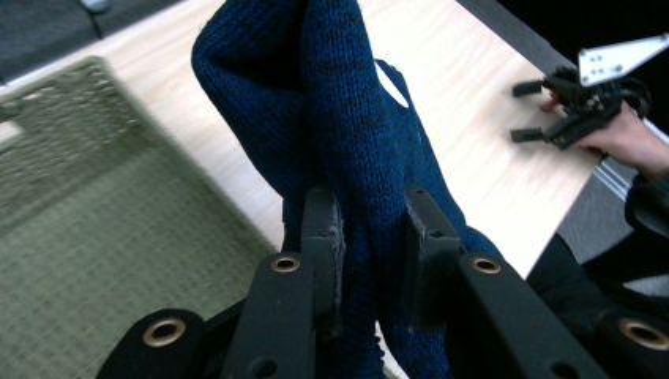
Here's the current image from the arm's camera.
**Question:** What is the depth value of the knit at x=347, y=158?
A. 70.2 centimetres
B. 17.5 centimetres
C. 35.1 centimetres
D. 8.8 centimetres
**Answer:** D. 8.8 centimetres

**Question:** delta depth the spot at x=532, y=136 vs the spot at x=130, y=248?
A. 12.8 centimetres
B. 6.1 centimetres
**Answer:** A. 12.8 centimetres

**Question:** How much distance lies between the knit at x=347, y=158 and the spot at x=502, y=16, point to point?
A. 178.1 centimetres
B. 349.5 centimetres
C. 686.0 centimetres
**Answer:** A. 178.1 centimetres

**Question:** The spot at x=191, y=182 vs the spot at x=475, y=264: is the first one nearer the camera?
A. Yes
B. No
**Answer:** B. No

